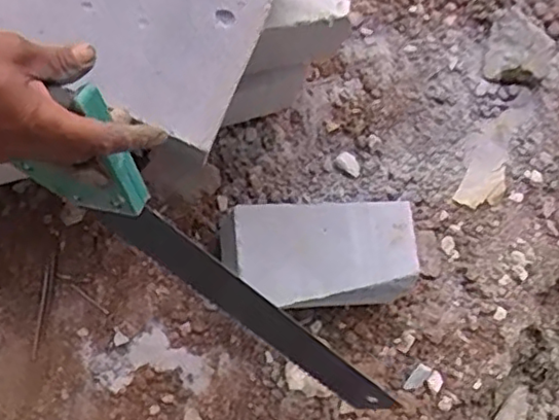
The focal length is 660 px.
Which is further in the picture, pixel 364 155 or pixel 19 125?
pixel 364 155

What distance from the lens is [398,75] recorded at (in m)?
0.945

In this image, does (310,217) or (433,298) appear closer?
(310,217)

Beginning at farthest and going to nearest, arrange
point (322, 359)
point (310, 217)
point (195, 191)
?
point (195, 191)
point (310, 217)
point (322, 359)

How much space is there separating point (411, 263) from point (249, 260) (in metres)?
0.184

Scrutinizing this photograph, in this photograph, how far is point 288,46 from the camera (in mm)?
698

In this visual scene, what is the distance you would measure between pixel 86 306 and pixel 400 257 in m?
0.373

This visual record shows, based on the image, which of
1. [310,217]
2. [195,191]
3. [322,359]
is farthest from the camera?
[195,191]

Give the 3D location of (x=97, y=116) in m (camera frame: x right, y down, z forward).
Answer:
(-0.122, -0.062, 0.448)

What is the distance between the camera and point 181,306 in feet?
2.539

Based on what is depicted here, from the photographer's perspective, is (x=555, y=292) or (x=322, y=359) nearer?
(x=322, y=359)

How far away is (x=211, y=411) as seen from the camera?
775 mm

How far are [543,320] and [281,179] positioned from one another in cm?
41.7

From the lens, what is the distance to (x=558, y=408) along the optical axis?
3.305 ft

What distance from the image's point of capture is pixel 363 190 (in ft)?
2.889

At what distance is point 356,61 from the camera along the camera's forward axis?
93.8cm

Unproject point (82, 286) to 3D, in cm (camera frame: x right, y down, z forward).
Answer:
(-23.8, 9.3, 79.3)

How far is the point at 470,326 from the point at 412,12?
46.7 cm

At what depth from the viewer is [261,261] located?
692mm

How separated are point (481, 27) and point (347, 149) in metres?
0.302

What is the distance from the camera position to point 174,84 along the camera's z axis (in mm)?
522

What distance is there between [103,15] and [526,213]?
63.2 cm

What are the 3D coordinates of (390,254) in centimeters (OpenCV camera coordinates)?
(12.2, 4.9, 72.4)
